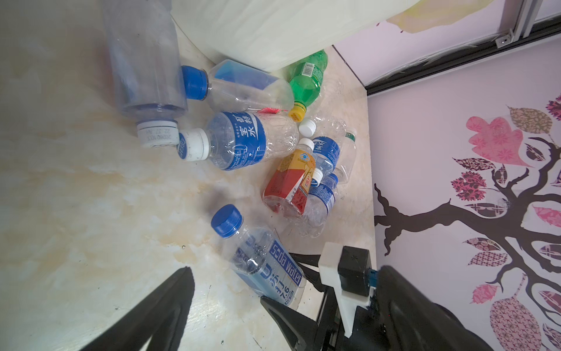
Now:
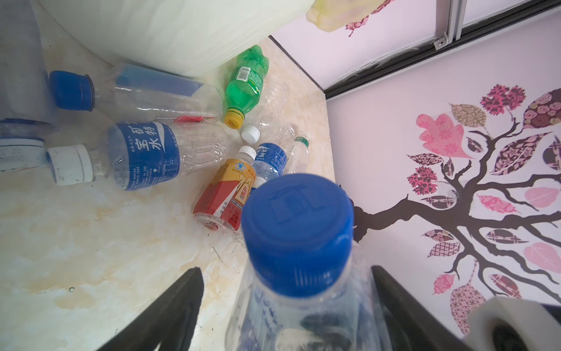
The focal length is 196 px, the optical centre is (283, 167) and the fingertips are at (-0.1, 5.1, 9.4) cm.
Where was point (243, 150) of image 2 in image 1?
[303, 142]
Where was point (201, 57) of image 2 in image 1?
[289, 55]
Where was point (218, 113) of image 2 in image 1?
[290, 106]
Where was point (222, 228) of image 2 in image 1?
[288, 211]
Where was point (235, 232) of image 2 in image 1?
[299, 216]
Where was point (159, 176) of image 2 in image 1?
[251, 159]
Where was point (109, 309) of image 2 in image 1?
[206, 267]
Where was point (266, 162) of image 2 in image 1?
[323, 155]
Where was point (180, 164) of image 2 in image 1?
[265, 151]
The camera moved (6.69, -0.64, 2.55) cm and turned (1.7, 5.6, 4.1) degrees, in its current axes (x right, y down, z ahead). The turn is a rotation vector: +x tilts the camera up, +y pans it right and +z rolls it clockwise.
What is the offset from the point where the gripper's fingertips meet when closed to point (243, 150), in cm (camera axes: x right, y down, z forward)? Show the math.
Same point in image 1: (303, 142)
Lens distortion: small
Corrected for the turn = (303, 142) rotated by (-1.7, -5.6, -4.1) degrees = (282, 147)
Shift in x = 282 - 243 = 39 px
Pixels from centre = 282 - 283 = -1 px
Depth = (focal length × move right - pixels from centre × move ahead) / shift = (196 × 6.69 - (-1) × 2.55) / 39 = (1311.24 - (-2.55)) / 39 = 1313.79 / 39 = 33.7 cm
Right of the camera ≈ -6.9 cm
Down from the camera ≈ -2.7 cm
From the fingertips = (right, down, depth) - fingertips = (-6.9, -2.7, 33.7) - (-0.1, 5.1, 9.4) = (-6.8, -7.8, 24.3) cm
Between the fingers? no
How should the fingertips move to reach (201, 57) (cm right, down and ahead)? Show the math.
Same point in image 1: (289, 55)
Lens distortion: small
Corrected for the turn = (289, 55) rotated by (-1.7, -5.6, -4.1) degrees = (262, 63)
Shift in x = 262 - 201 = 61 px
Pixels from centre = 262 - 283 = -21 px
Depth = (focal length × move right - pixels from centre × move ahead) / shift = (196 × 6.69 - (-21) × 2.55) / 61 = (1311.24 - (-53.55)) / 61 = 1364.79 / 61 = 22.4 cm
Right of the camera ≈ -9.4 cm
Down from the camera ≈ -11.8 cm
From the fingertips = (right, down, depth) - fingertips = (-9.4, -11.8, 22.4) - (-0.1, 5.1, 9.4) = (-9.3, -16.9, 13.0) cm
Between the fingers? no
